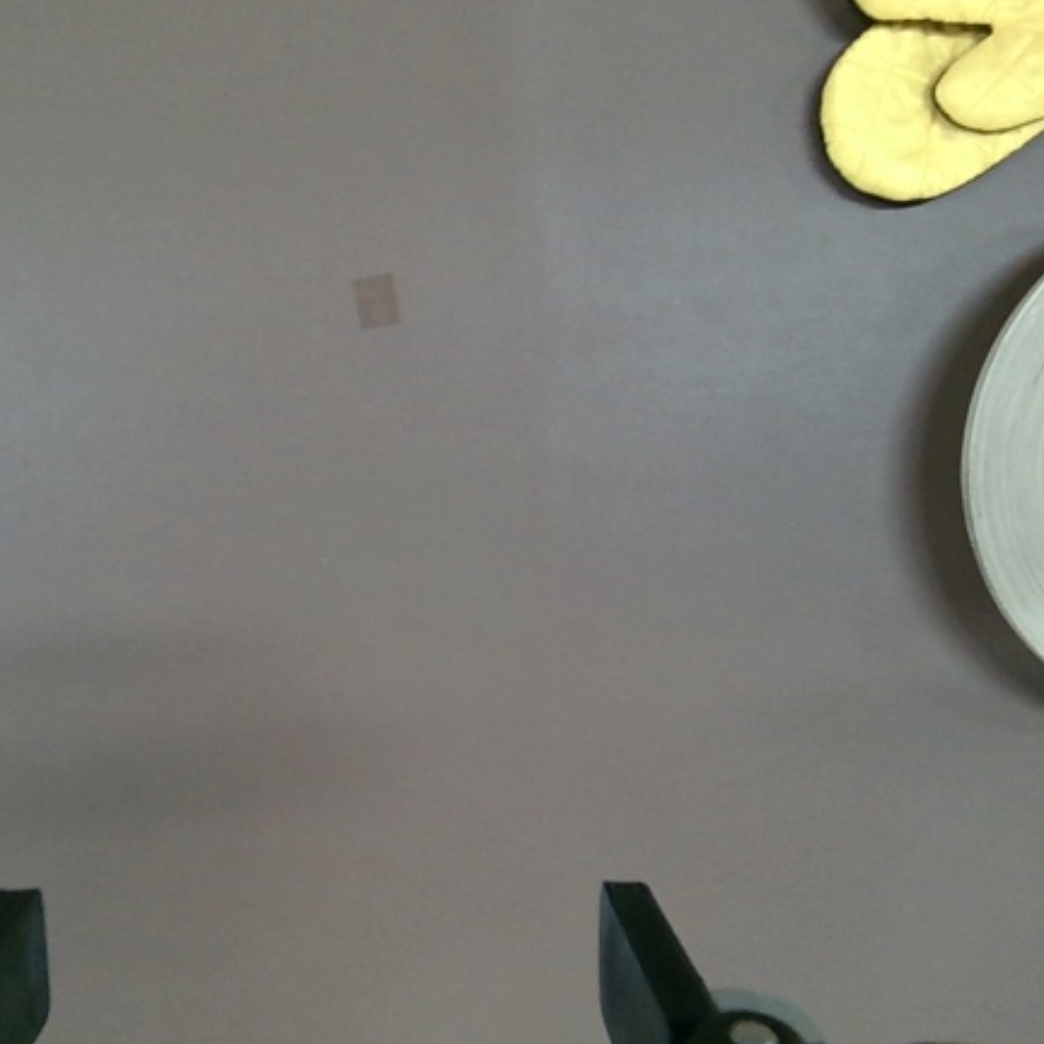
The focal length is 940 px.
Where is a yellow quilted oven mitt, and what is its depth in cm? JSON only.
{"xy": [897, 151], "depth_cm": 51.9}
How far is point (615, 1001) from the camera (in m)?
0.136
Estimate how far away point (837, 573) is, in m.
0.558
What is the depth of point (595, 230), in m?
0.545
